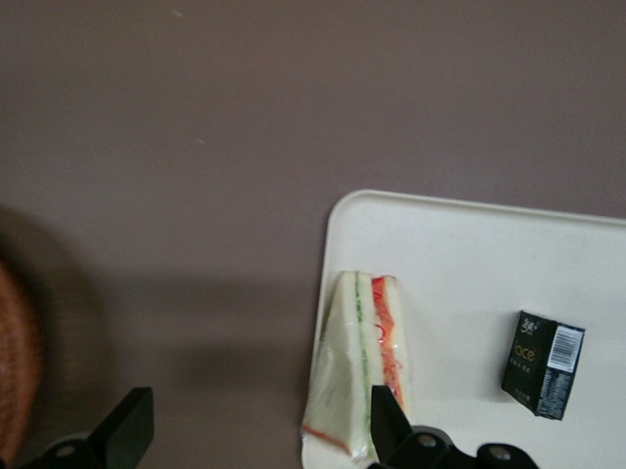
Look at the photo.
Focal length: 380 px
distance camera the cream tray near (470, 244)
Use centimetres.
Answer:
33.5 centimetres
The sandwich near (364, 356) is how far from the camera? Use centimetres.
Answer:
27.2 centimetres
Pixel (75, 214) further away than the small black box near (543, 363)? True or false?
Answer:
true
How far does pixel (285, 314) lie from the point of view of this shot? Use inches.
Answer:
13.3 inches
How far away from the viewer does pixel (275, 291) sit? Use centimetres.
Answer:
33.8 centimetres
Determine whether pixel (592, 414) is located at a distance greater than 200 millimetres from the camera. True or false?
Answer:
true
